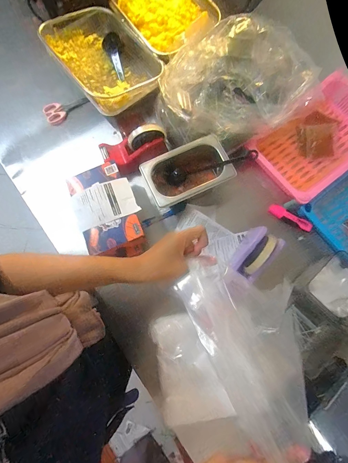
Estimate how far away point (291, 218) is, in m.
0.570
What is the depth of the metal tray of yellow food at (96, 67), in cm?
63.5
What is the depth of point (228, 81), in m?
0.463
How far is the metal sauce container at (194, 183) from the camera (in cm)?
55.1
